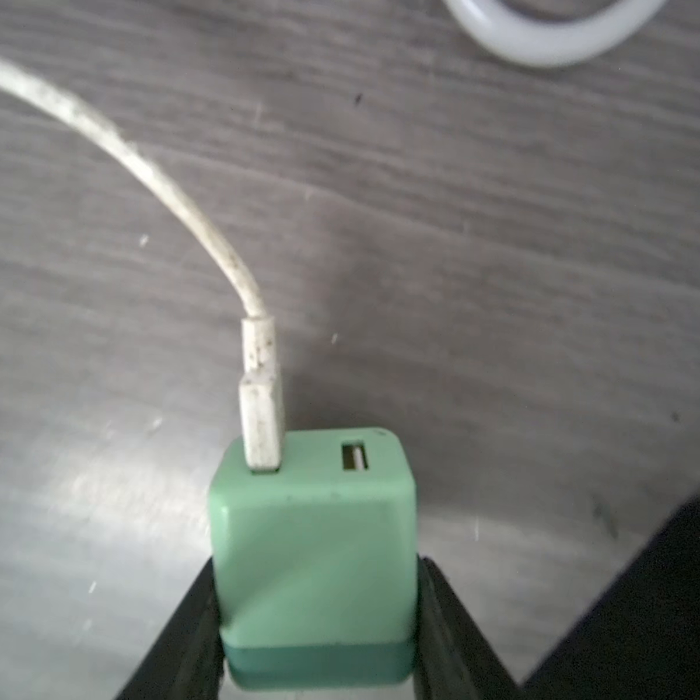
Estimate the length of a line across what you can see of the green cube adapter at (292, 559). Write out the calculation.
Actual size ≈ 3.9 cm
Edge pixels: (213, 563), (417, 555)
Apparent size = √((417 − 213)² + (563 − 555)²) = 204 px
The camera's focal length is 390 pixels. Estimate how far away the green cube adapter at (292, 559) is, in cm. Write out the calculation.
Depth = focal length × actual size ÷ apparent size = 390 × 3.9 ÷ 204 = 7.5 cm
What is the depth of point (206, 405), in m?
0.11
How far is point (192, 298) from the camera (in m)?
0.10
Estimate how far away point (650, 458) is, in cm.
10.2
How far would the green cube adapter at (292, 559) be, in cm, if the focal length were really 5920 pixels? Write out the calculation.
Depth = focal length × actual size ÷ apparent size = 5920 × 3.9 ÷ 204 = 113.2 cm
